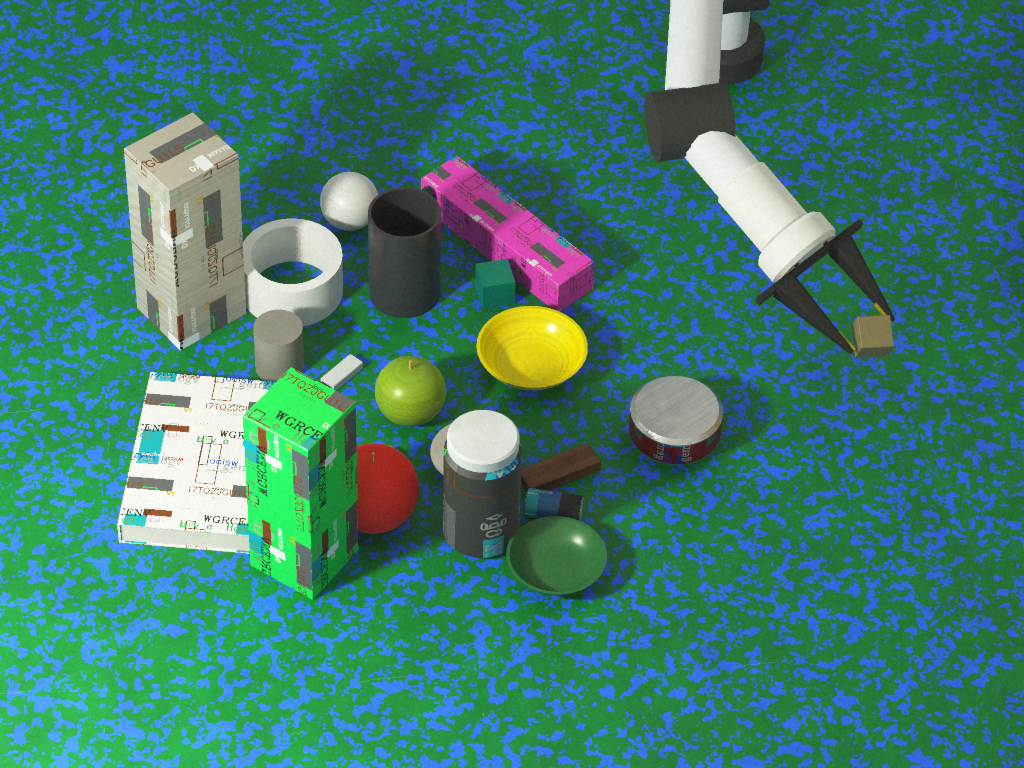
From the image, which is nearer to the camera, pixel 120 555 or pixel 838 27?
pixel 120 555

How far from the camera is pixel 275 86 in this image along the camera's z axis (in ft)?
11.45

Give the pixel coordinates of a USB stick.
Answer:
(342, 372)

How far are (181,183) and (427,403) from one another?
29.9 cm

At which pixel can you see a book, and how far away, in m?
(190, 464), 3.120 m

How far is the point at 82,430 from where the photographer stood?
125.11 inches

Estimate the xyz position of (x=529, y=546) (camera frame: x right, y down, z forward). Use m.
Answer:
(0.016, 0.145, 3.088)

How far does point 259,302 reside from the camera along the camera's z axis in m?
3.26

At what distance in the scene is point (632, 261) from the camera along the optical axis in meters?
3.34

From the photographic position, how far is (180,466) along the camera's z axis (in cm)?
311.8

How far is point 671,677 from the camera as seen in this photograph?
300.4cm

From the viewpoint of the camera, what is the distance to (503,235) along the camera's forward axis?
3303 mm

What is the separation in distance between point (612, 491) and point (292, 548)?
31.3cm

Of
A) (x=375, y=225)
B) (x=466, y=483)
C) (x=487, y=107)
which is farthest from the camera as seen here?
(x=487, y=107)

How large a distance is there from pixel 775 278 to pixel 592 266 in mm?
230

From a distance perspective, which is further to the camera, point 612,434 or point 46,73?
point 46,73

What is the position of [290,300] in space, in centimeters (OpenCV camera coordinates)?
(-20.7, -7.8, 324.3)

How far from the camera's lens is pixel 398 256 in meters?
3.22

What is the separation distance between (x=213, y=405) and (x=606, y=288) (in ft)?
1.33
